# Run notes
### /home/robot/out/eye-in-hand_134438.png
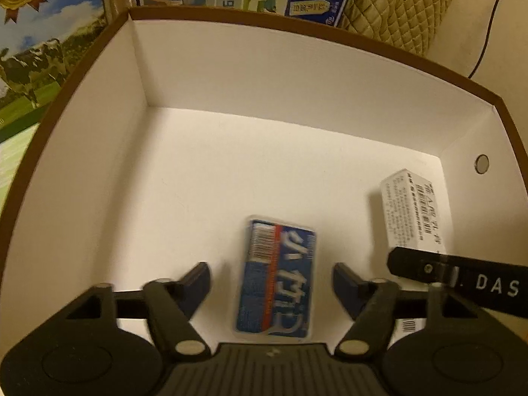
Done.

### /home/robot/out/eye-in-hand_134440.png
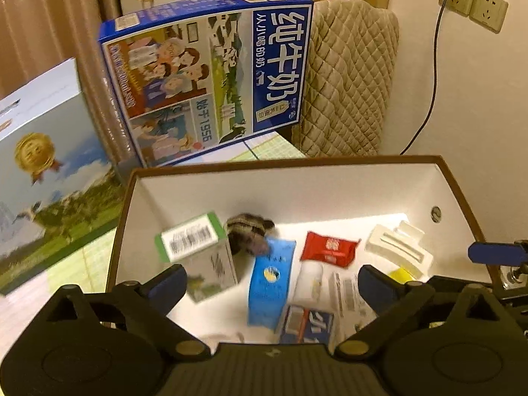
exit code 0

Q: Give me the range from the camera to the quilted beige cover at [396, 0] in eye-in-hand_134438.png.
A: Roughly 39.9 centimeters from the viewpoint.
